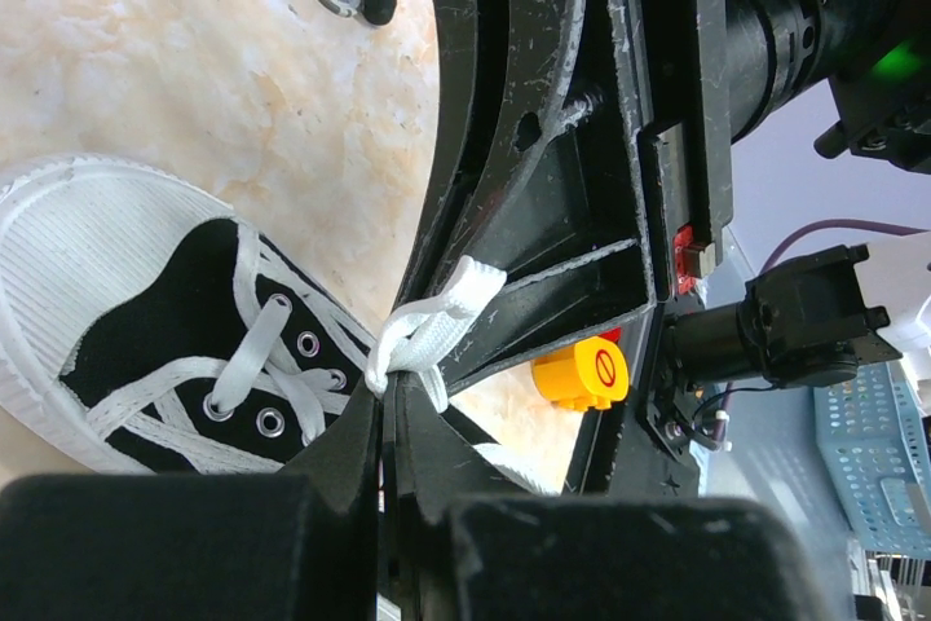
claw tip to the shoe at 133,322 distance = 74 mm
